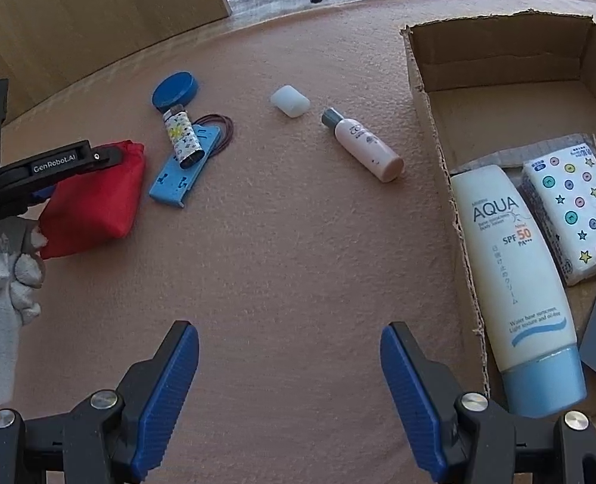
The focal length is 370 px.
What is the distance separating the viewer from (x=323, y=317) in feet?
0.708

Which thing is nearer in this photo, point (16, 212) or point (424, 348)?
point (424, 348)

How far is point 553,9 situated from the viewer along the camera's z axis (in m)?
0.259

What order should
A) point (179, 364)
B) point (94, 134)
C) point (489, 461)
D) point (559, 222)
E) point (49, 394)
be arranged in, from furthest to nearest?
point (94, 134) > point (49, 394) > point (559, 222) > point (179, 364) > point (489, 461)

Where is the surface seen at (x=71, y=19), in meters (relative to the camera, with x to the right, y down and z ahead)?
(-0.308, -0.303, 0.366)

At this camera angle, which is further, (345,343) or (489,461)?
(345,343)

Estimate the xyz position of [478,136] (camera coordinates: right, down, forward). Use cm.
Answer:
(12.4, -7.1, 22.4)

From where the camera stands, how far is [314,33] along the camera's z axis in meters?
0.325

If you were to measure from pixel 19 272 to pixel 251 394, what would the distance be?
0.634 feet

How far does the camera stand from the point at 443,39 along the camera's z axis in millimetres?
211

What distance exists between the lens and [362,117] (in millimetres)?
266

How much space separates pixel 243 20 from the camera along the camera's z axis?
0.377 metres

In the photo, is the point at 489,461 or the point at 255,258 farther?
the point at 255,258

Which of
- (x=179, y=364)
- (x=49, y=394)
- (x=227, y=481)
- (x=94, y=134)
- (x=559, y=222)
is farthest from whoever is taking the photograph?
(x=94, y=134)

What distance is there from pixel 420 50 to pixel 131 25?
0.380m

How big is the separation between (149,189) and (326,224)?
163 millimetres

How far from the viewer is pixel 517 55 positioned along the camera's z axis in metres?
0.212

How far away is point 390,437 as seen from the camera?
17.7cm

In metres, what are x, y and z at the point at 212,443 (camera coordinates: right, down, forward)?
(-0.052, 0.126, 0.202)

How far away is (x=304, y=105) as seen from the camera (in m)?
0.279

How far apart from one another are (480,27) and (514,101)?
0.062 meters

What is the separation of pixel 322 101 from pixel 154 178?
6.25 inches

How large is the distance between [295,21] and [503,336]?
0.352m
